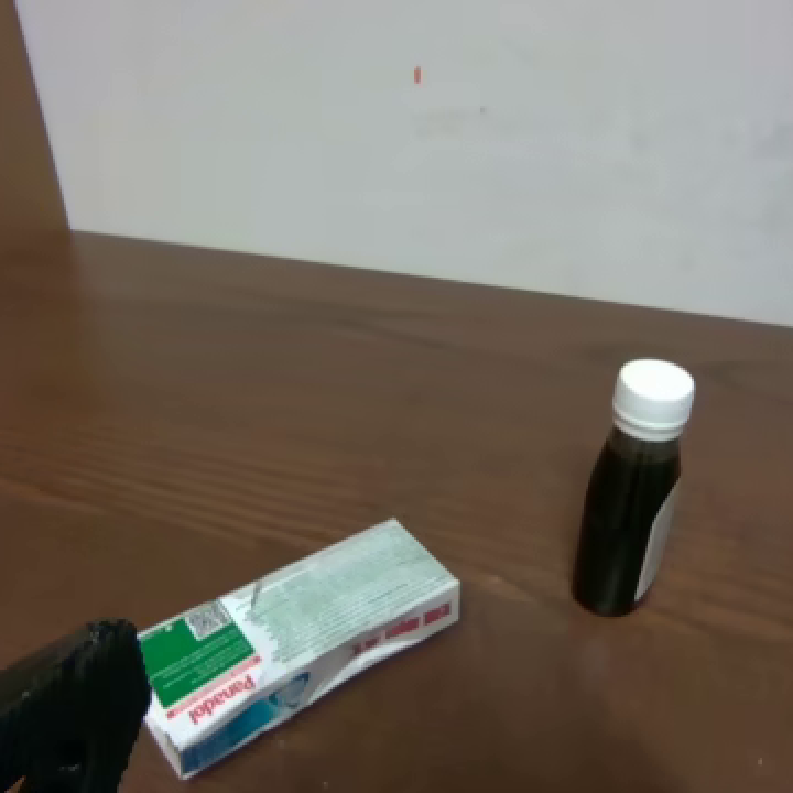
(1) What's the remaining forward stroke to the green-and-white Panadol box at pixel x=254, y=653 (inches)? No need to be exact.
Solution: 5
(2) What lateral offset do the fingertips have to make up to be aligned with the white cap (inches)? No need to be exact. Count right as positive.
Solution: 3
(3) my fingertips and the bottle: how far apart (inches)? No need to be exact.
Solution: 8
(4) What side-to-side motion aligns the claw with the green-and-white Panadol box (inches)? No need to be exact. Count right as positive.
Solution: -3
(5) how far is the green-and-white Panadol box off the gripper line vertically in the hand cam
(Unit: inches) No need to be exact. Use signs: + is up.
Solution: -5
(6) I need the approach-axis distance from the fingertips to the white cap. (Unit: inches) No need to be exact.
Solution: 7
